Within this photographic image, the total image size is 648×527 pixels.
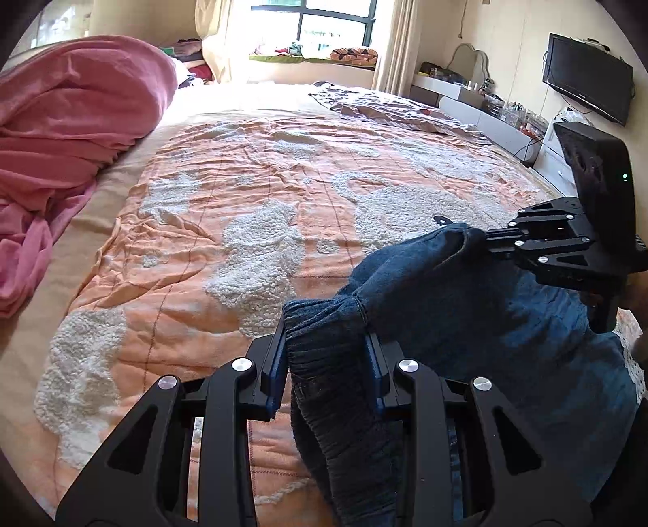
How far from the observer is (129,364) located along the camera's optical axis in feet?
0.400

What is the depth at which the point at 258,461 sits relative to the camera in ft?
0.325

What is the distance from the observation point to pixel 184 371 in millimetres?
131

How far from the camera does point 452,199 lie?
1.134 ft

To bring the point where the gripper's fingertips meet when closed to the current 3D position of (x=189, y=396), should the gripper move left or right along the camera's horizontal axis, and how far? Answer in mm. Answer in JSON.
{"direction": "left", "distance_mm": 43}

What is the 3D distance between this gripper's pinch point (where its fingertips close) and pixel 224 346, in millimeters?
73

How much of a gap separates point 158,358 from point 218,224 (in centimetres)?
15.4

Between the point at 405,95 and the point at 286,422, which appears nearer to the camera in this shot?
the point at 286,422

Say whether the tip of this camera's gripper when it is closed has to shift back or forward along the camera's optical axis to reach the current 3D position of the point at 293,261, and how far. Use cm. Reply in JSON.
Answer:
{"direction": "forward", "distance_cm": 8.2}

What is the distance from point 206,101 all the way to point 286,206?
0.858 meters

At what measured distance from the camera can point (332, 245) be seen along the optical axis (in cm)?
23.4

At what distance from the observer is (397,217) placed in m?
0.284

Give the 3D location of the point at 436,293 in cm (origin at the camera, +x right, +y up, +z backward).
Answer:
(7.2, -2.2, -14.6)

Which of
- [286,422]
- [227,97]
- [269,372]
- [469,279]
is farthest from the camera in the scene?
[227,97]

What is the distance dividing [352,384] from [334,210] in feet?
0.684

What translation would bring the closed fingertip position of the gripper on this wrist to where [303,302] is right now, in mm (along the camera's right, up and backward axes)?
(-9, 15, 20)

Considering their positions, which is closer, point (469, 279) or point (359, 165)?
point (469, 279)

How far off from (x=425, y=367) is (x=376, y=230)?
196 millimetres

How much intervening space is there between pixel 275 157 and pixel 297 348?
35.2 cm

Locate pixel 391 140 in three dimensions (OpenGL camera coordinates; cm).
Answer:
(16.1, 28.0, -52.8)

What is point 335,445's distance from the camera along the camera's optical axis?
0.096m

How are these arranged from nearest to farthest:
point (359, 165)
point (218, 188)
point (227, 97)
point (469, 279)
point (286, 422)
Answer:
point (286, 422)
point (469, 279)
point (218, 188)
point (359, 165)
point (227, 97)

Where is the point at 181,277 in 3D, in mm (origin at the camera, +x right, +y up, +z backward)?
(-119, -15, -185)

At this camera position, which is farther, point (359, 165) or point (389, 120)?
point (389, 120)

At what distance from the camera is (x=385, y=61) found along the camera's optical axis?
183.1cm

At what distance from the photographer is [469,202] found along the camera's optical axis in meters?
0.348

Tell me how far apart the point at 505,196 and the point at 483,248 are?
36.2 cm
